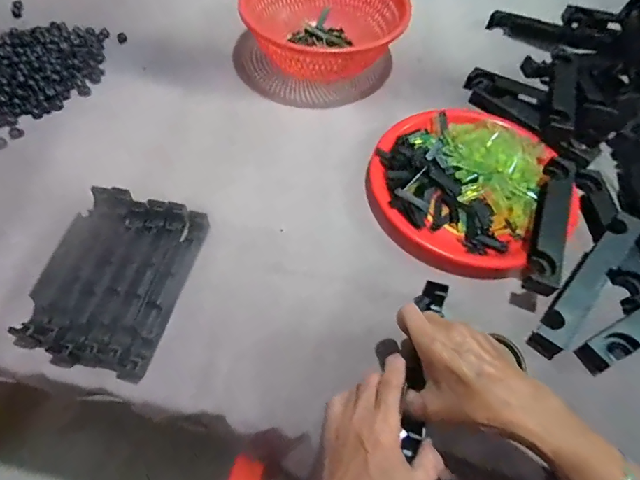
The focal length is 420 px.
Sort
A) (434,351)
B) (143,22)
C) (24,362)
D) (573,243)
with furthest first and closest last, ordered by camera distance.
1. (143,22)
2. (573,243)
3. (24,362)
4. (434,351)

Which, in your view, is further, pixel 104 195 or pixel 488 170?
pixel 488 170

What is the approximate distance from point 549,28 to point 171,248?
767 mm

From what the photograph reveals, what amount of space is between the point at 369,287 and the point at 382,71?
0.391 metres

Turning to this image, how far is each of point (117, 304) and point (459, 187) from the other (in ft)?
1.476

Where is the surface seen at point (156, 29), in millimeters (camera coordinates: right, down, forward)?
(-300, -384, 755)

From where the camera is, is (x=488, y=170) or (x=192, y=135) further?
(x=192, y=135)

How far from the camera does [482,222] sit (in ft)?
1.837

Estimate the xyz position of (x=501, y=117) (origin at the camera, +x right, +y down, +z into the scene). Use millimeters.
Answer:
(270, -184, 656)

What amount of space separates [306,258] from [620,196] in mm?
436

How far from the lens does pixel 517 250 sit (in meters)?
0.531

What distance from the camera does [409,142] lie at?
61.3 centimetres

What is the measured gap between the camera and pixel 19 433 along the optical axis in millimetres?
822

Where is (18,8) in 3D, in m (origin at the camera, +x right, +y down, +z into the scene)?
(-0.559, -0.428, 0.748)

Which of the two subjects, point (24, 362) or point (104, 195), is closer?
point (24, 362)

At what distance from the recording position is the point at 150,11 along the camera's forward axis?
793mm

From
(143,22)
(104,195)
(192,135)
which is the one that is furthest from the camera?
(143,22)

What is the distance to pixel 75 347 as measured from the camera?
0.424 meters

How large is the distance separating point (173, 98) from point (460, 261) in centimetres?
49.8

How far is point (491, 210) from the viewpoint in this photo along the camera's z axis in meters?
0.573

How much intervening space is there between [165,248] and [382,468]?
1.081 feet

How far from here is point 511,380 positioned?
0.351m

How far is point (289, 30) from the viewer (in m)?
0.764
